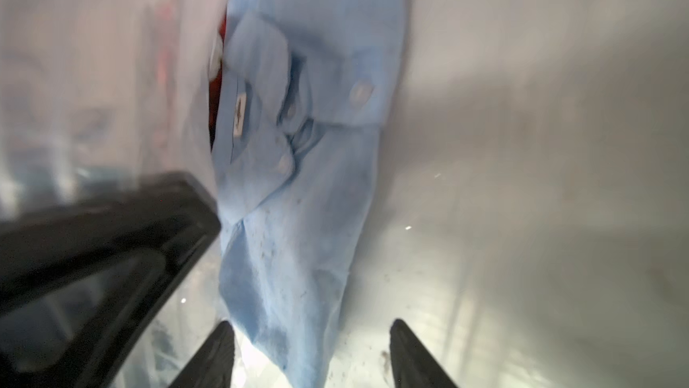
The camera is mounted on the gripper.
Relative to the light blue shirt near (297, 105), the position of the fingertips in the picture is lower.
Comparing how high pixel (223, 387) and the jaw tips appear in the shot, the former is lower.
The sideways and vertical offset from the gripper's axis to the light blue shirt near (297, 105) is 0 inches left and 2 inches up.
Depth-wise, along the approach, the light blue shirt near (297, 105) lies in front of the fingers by 4 inches.
